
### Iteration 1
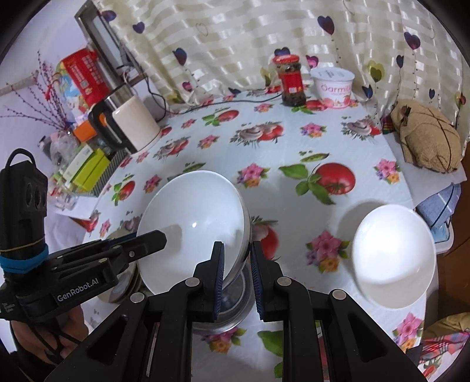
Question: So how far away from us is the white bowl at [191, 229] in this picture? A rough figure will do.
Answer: 178 mm

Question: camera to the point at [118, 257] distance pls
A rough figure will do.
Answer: 110 mm


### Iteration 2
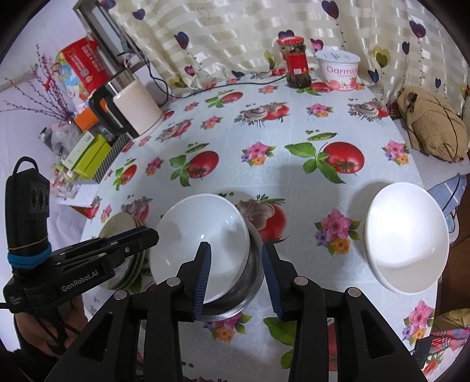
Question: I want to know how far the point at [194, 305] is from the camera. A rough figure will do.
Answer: 67 mm


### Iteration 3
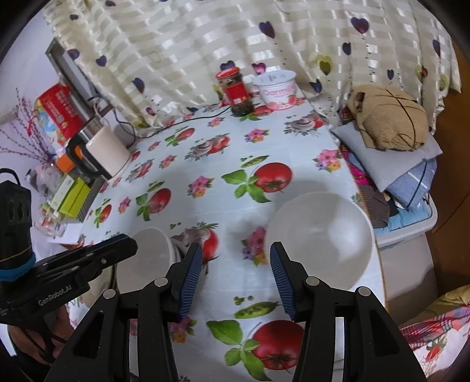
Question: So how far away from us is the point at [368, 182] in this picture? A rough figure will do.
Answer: 463 mm

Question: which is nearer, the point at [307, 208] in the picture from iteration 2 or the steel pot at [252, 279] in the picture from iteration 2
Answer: The steel pot at [252, 279] in the picture from iteration 2

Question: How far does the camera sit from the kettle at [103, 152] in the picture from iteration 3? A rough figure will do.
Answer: 477 mm

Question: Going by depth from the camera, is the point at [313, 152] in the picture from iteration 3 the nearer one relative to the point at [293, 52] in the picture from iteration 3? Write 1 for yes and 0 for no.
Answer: 1

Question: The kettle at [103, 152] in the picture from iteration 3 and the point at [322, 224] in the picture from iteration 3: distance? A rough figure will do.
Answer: 644 mm

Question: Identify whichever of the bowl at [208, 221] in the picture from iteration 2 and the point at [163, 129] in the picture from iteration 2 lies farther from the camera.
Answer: The point at [163, 129] in the picture from iteration 2

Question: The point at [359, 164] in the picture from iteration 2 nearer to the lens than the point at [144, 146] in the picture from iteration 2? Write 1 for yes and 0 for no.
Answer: 1

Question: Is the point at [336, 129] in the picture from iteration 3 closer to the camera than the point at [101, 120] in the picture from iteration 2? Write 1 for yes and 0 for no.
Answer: 0

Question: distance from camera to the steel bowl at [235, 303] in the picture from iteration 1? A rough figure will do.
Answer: 200 mm

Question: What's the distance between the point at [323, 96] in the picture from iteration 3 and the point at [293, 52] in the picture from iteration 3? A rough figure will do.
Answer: 185 mm

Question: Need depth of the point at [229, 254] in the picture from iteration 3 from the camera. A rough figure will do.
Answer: 246 mm

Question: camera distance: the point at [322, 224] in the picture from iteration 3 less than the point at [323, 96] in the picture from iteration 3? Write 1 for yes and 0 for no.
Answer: 1

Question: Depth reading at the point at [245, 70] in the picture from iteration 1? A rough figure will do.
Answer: 458 mm

